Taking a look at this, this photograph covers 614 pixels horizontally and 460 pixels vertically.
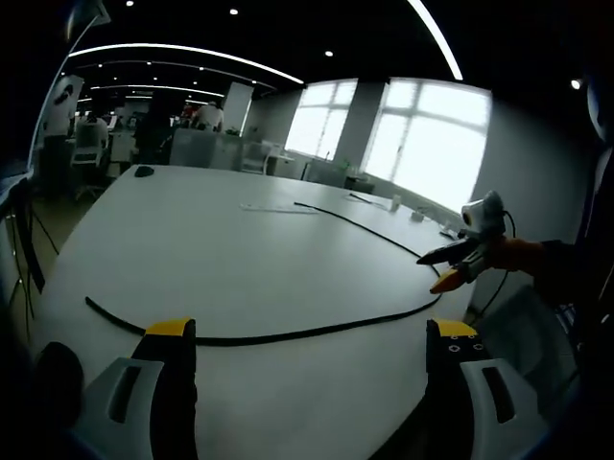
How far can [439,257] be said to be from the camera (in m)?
0.301

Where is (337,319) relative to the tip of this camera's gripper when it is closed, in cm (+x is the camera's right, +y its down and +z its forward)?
(3.4, 6.6, 15.2)

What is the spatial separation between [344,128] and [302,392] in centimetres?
373.8

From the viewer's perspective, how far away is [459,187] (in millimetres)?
1936

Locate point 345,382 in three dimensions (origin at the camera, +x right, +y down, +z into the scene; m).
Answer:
(0.038, 0.163, 0.172)

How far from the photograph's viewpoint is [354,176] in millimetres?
3058

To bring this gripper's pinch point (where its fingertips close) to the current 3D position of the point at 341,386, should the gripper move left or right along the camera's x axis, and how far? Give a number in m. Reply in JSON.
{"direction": "right", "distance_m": 0.029}

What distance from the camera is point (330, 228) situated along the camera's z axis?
0.621 m

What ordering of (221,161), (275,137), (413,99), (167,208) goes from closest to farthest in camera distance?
(167,208), (221,161), (413,99), (275,137)

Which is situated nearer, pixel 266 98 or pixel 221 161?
pixel 221 161

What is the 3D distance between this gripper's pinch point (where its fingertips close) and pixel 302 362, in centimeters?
11.2

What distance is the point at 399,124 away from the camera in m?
2.500

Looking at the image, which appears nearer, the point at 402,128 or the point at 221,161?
the point at 221,161

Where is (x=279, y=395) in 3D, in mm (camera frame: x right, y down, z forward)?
(-29, 154, 143)

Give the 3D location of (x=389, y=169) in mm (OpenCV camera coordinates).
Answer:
(1154, -923, 2729)

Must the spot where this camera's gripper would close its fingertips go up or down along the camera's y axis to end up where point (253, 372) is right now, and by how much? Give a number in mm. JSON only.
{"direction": "down", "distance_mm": 81}

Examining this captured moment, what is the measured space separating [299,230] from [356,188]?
267.8 centimetres

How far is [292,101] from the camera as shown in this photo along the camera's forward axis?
446.1cm

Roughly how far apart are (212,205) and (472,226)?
609 mm

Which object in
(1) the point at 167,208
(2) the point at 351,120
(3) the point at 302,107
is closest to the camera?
(1) the point at 167,208

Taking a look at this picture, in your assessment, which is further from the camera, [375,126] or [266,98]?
[266,98]

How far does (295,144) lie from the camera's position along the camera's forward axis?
441.1cm

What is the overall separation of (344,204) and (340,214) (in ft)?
0.827

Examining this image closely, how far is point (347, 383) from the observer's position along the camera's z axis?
17.1cm

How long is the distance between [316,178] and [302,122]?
6.220 ft

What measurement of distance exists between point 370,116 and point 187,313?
348.0 centimetres

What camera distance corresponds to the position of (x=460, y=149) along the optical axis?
185.2 cm
